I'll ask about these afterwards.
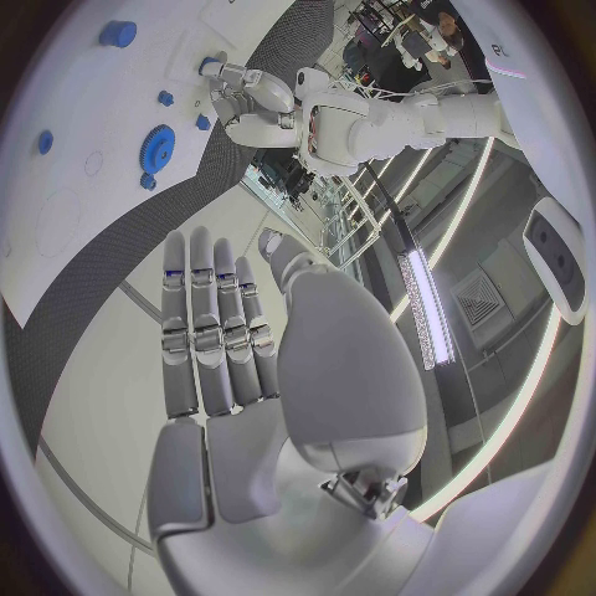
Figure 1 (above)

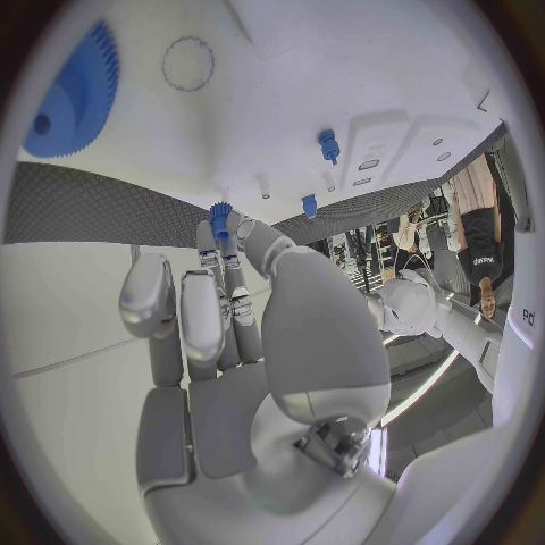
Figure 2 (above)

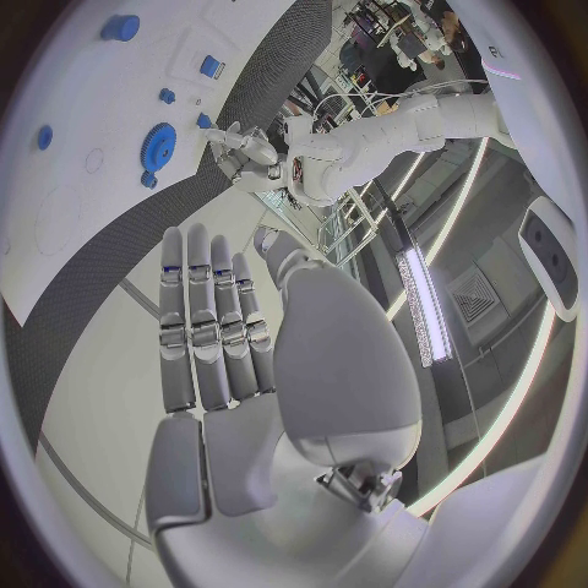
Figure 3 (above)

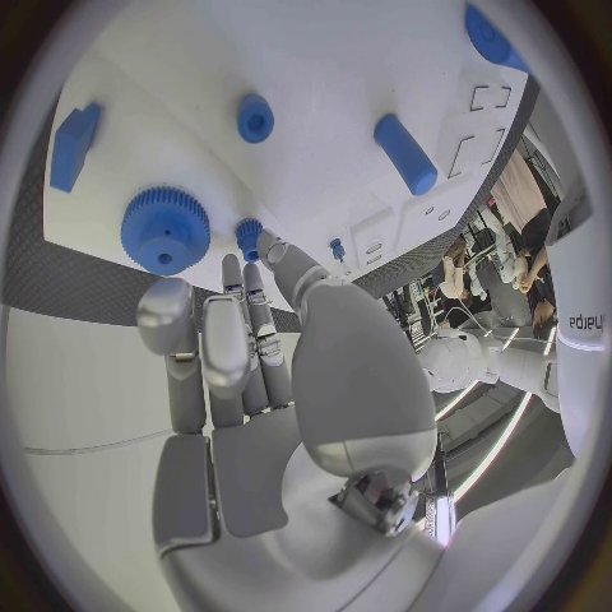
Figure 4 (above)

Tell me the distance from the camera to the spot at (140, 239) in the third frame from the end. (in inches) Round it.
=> 7
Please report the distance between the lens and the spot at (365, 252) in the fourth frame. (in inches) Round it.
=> 9
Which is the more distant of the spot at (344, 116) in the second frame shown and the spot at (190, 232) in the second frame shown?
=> spot at (190, 232) in the second frame shown
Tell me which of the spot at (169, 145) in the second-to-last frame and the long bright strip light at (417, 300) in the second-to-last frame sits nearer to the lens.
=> spot at (169, 145) in the second-to-last frame
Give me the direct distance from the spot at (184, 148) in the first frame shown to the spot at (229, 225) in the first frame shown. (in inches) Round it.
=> 41
